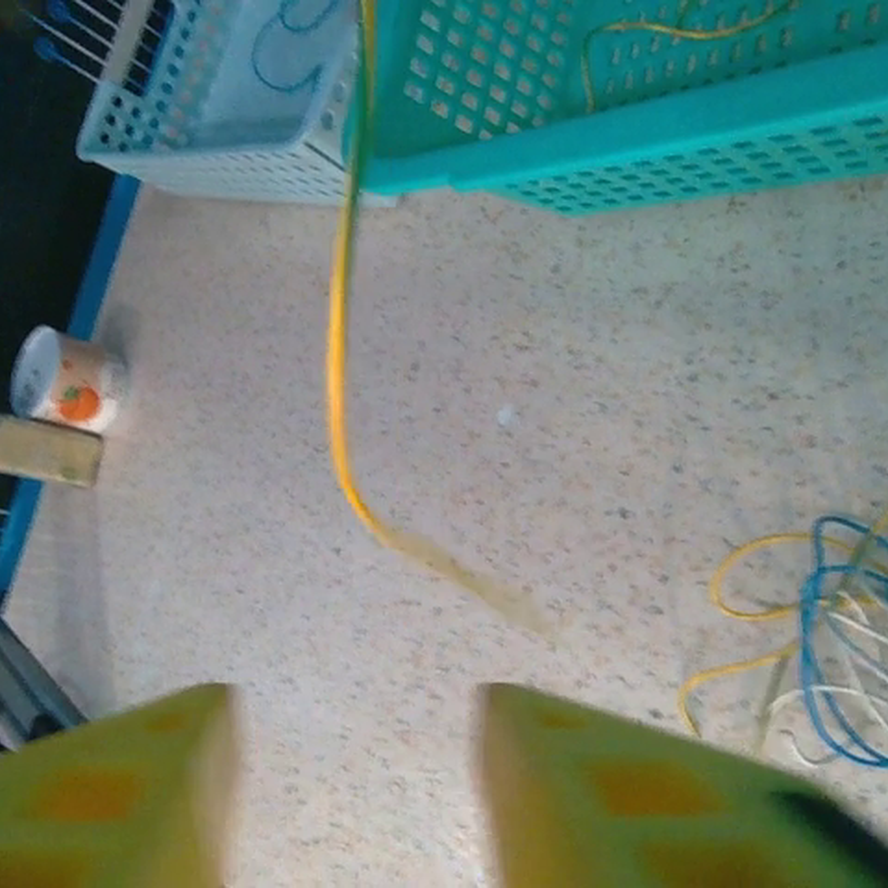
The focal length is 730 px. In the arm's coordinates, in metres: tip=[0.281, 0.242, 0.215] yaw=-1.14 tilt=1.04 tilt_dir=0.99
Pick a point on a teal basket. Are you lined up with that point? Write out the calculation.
Teal basket: at (818, 93)
Going straight down, the gripper lands at: (779, 716)
Gap right in the image ≈ 0.062 m
Gap up in the image ≈ 0.132 m
Image right, in the arm's axes = (cos(yaw), sin(yaw)) = (cos(-1.14), sin(-1.14)) = (0.418, -0.909)
Image up, in the arm's axes = (-sin(yaw), cos(yaw)) = (0.909, 0.418)
Move = gap right × image right + gap up × image up = 0.062 × (0.418, -0.909) + 0.132 × (0.909, 0.418) = (0.146, -0.001) m
Target = tip + move = (0.281, 0.242) + (0.146, -0.001) = (0.427, 0.241) m
Distance to move = √(0.146² + (-0.001)²) = 0.146 m
Lined up (within 0.02 m)? 0.146 ≥ 0.02, so no
